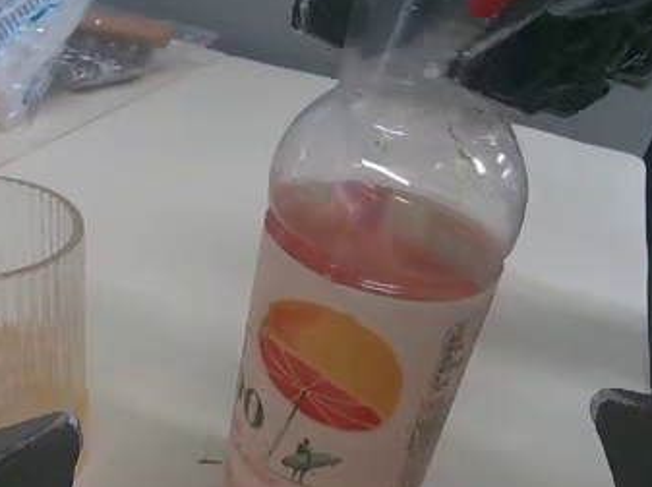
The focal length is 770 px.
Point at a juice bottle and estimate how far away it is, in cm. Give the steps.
Location: (399, 178)
Endpoints: (268, 212), (493, 296)
Size in pixels = sqrt((493 - 268)**2 + (296 - 212)**2) = 240 px
Actual size ~ 6.0 cm
Depth = focal length * actual size / size in pixels = 770 * 6.0 / 240 = 19.2 cm
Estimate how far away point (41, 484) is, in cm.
8.5
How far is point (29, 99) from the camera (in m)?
0.525
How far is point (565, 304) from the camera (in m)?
0.426
